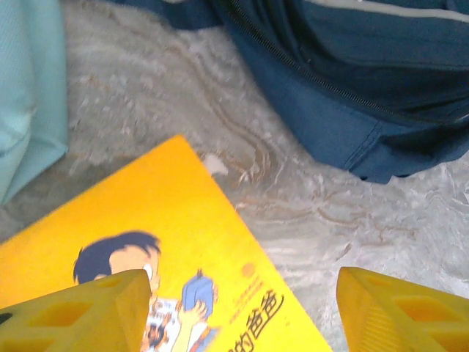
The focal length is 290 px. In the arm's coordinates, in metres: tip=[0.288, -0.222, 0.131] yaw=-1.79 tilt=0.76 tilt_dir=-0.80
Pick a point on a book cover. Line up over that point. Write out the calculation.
Book cover: pixel (161, 242)
Spot straight below the gripper: (169, 255)
Error right in the picture ≈ -0.005 m
Error up in the picture ≈ 0.009 m
Picture right, in the arm's axes = (cos(yaw), sin(yaw)) = (cos(-1.79), sin(-1.79)) = (-0.217, -0.976)
Picture up, in the arm's axes = (-sin(yaw), cos(yaw)) = (0.976, -0.217)
Move = error right * picture right + error up * picture up = -0.005 * (-0.217, -0.976) + 0.009 * (0.976, -0.217) = (0.010, 0.003) m
Target = tip + move = (0.288, -0.222) + (0.010, 0.003) = (0.298, -0.219) m
Length of the move = sqrt(0.010^2 + 0.003^2) = 0.010 m
Lined up before the move (within 0.02 m)? 0.010 < 0.02, so yes
